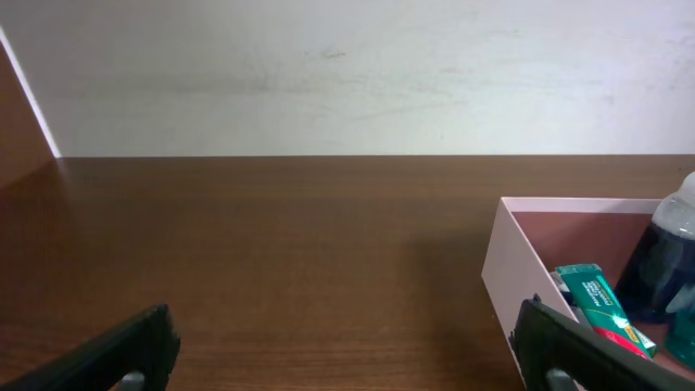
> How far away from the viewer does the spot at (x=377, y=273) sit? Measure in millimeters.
Approximately 360mm
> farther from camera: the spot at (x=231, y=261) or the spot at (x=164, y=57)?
The spot at (x=164, y=57)
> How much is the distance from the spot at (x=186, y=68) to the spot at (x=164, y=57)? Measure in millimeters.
Approximately 36mm
